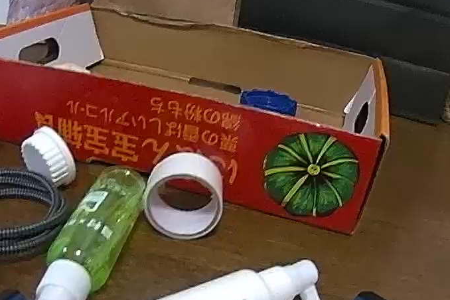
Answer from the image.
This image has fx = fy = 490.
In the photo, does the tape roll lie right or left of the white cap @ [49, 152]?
Right
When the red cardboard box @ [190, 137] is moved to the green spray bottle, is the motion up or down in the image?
Down
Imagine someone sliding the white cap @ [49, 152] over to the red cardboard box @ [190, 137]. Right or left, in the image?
Right
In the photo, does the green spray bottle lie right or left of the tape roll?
Left
